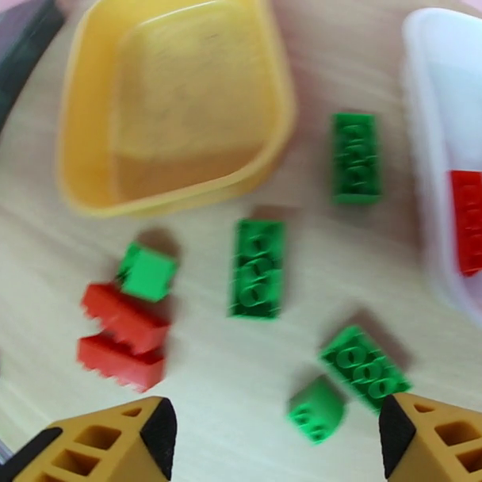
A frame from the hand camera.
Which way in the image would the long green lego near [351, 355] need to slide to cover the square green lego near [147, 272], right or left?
left
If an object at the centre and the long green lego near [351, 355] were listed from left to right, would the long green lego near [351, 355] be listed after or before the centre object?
after
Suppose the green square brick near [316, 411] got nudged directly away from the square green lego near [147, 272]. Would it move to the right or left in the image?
right
